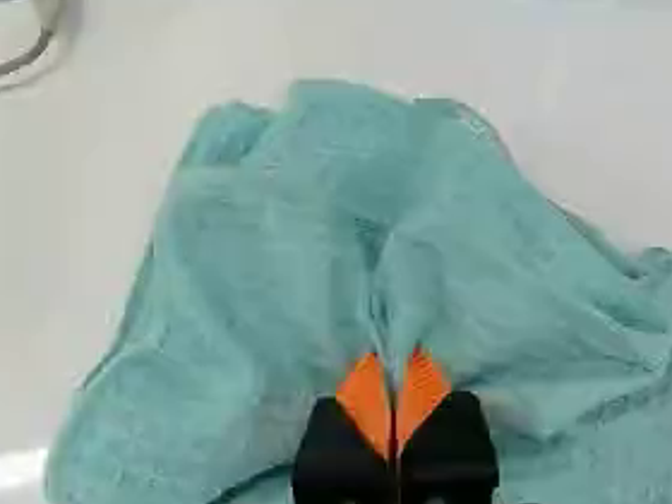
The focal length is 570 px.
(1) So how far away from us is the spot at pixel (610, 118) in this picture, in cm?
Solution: Somewhere near 24.5 cm.
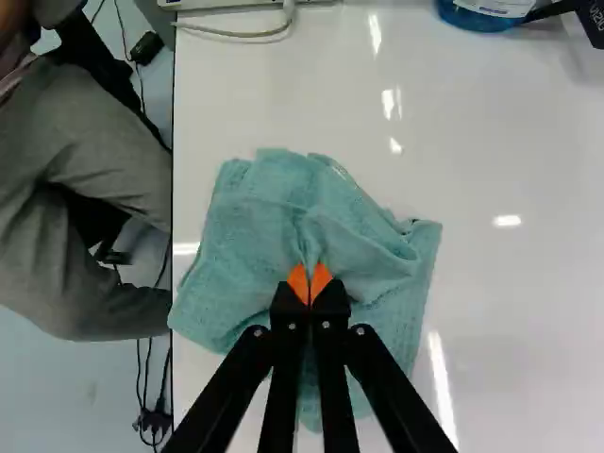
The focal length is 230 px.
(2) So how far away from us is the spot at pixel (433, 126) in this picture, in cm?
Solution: Somewhere near 24.4 cm.
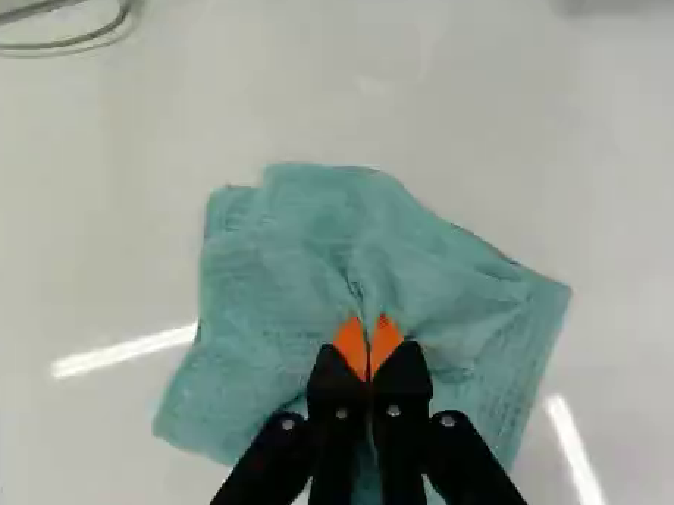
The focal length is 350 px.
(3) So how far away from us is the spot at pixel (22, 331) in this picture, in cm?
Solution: Somewhere near 24.0 cm.
